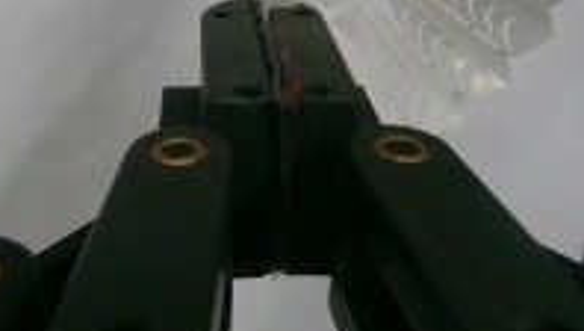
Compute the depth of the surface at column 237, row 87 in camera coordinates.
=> 89 millimetres
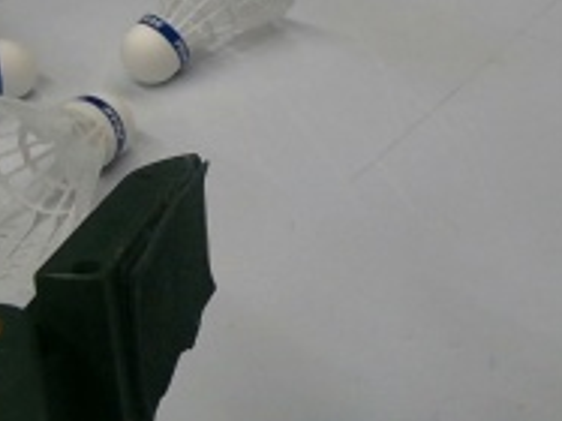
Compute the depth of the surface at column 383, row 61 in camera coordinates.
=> 287 millimetres
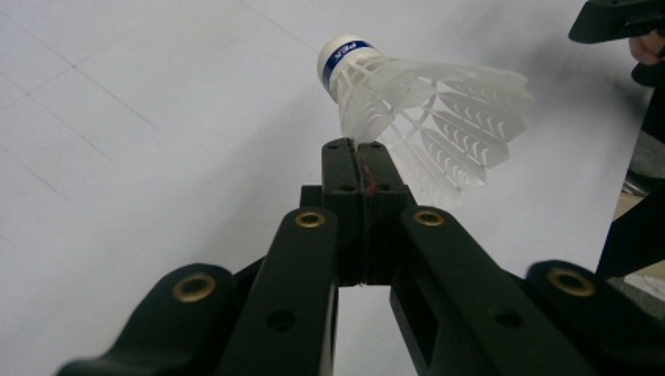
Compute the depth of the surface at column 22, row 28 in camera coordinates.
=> 216 millimetres
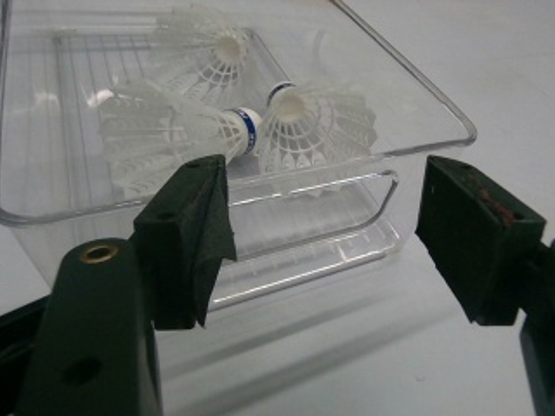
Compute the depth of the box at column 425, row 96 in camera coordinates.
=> 163 millimetres
